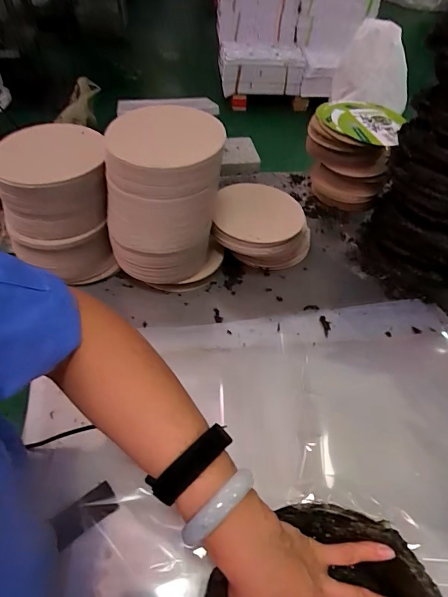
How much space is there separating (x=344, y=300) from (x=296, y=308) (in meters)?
0.085

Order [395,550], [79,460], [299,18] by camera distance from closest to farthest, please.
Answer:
[395,550], [79,460], [299,18]

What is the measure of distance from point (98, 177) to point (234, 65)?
196.6cm

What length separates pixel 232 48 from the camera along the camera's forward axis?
211.1cm

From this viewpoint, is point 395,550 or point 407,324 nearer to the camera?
point 395,550

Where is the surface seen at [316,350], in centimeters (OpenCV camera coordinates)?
(13.5, 7.5, 57.3)

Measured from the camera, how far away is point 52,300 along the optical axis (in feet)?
0.994

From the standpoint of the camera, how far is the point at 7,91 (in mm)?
2212

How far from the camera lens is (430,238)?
637mm

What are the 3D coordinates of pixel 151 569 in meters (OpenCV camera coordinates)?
(-0.074, 0.274, 0.397)

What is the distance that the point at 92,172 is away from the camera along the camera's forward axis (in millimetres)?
508

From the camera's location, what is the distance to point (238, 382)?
0.524m

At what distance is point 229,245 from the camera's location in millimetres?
626

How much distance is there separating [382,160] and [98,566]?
75.8 centimetres

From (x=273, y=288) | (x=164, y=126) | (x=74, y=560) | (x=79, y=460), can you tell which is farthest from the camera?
(x=273, y=288)

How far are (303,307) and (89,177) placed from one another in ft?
1.229

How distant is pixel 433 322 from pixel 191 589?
50.0 cm

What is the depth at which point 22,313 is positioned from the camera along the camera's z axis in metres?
0.281

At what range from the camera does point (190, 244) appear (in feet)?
1.851

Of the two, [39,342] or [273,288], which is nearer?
[39,342]

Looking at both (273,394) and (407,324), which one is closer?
(273,394)

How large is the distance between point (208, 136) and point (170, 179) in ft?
0.432

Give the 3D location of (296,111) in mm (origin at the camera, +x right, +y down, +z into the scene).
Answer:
(443, -1136, 2389)
